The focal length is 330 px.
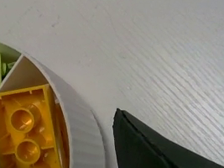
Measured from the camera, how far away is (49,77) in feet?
0.57

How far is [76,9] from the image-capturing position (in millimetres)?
285

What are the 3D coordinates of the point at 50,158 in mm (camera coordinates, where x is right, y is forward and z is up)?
(-31, 165, -38)

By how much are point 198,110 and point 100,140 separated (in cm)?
7.2

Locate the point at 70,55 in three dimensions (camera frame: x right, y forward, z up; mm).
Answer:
(-35, 276, 24)

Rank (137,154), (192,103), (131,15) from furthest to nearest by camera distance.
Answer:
(131,15)
(192,103)
(137,154)

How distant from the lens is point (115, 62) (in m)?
0.27

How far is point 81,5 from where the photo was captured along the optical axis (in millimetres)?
285

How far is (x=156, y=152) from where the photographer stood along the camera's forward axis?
0.328 ft

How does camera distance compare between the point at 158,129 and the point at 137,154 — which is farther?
the point at 158,129

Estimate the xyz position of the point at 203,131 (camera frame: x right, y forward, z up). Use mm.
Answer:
(61, 238, -32)

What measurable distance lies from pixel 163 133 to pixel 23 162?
0.380 ft

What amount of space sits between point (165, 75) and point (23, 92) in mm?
122

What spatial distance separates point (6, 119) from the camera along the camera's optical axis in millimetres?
166

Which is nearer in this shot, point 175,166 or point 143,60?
point 175,166

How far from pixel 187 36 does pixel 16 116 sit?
148 millimetres

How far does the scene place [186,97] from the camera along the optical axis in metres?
0.25

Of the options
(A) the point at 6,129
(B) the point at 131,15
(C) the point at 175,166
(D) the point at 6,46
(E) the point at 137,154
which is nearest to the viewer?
(C) the point at 175,166

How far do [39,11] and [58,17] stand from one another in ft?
0.07

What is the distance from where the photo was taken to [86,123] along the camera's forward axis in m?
0.20

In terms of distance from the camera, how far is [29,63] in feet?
0.59

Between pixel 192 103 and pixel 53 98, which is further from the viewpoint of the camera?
pixel 192 103

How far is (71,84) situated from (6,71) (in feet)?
0.24
